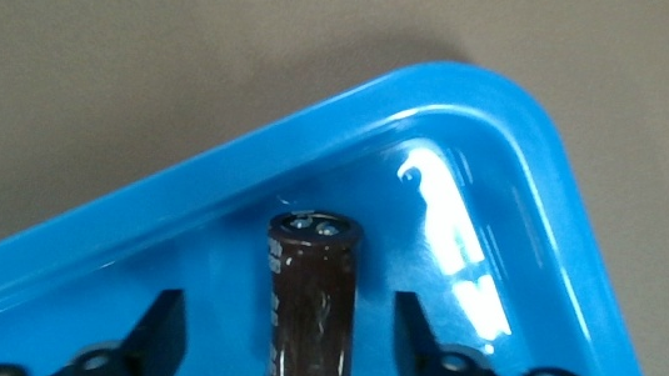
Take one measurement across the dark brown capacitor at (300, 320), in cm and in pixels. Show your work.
True size ~ 2.4 cm
Edges: (272, 320), (352, 322)
Size in pixels = sqrt((352 - 272)**2 + (322 - 320)**2) = 80 px
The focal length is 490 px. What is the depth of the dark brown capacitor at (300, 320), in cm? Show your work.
Depth = focal length * true size / size in pixels = 490 * 2.4 / 80 = 14.7 cm
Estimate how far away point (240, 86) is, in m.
0.159
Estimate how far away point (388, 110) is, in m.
0.129
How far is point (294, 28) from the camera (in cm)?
15.6
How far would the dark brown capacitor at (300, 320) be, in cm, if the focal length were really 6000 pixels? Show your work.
Depth = focal length * true size / size in pixels = 6000 * 2.4 / 80 = 180.0 cm
